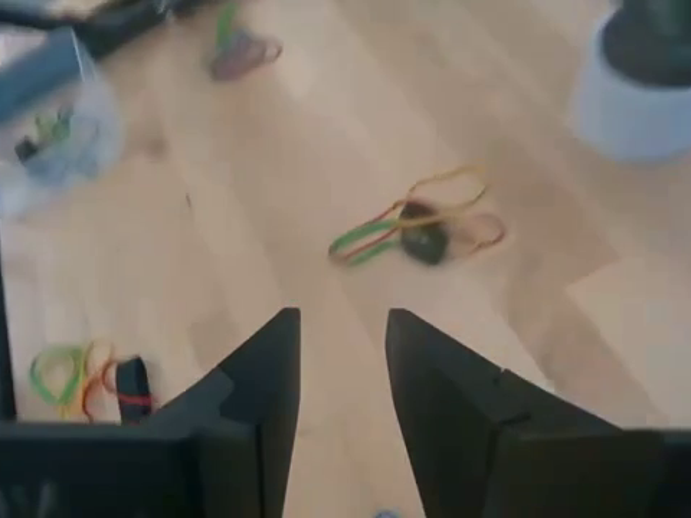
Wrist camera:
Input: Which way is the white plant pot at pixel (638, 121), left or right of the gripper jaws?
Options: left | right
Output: right
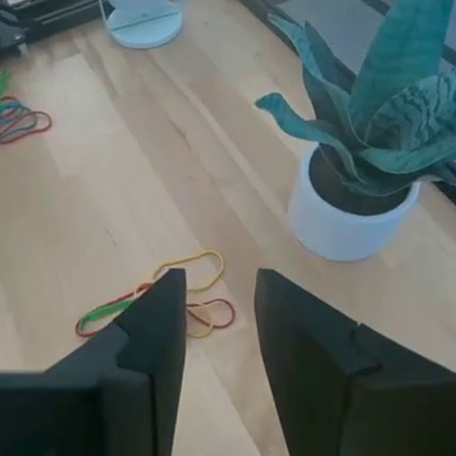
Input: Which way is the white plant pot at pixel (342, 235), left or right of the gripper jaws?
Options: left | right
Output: right
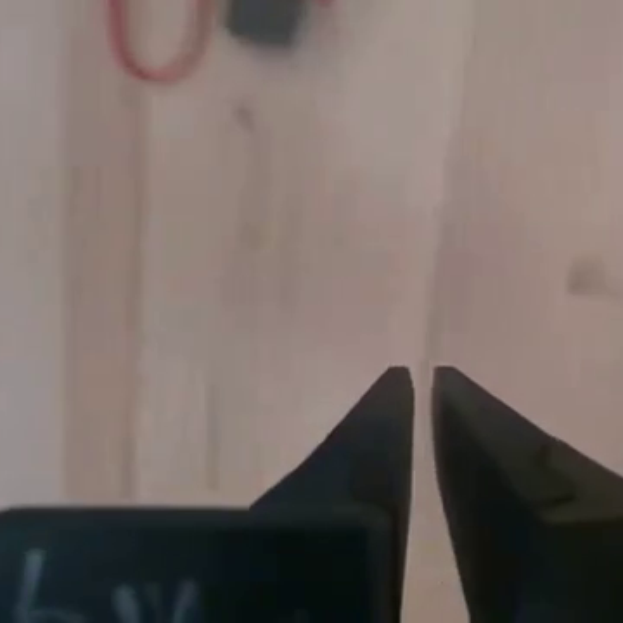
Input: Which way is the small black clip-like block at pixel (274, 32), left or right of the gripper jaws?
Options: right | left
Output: left
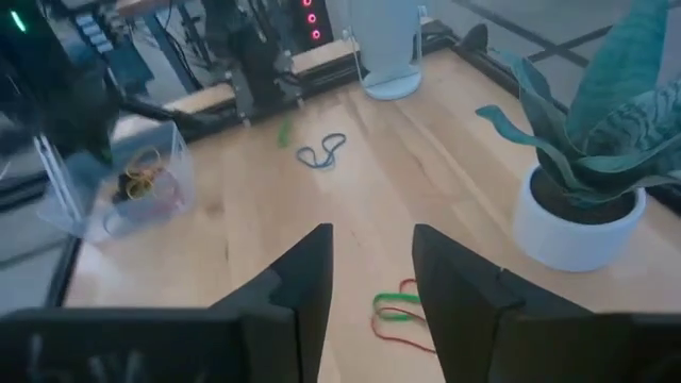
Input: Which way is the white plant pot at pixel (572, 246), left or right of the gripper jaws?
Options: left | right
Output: right
